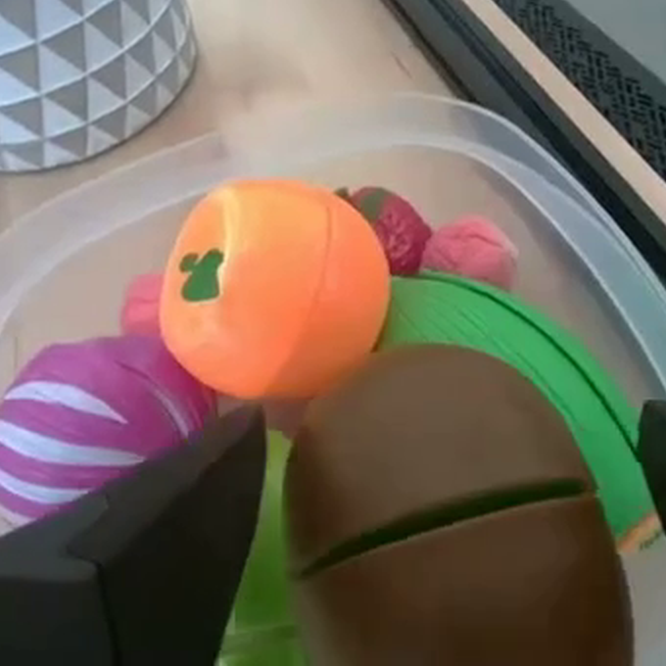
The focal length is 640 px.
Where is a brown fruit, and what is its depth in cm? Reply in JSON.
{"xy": [455, 557], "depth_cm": 8.4}
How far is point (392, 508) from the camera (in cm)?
8.8
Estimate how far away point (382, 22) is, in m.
0.296
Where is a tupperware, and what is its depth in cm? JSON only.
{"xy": [424, 145], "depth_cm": 24.9}
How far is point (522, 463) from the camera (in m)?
0.090
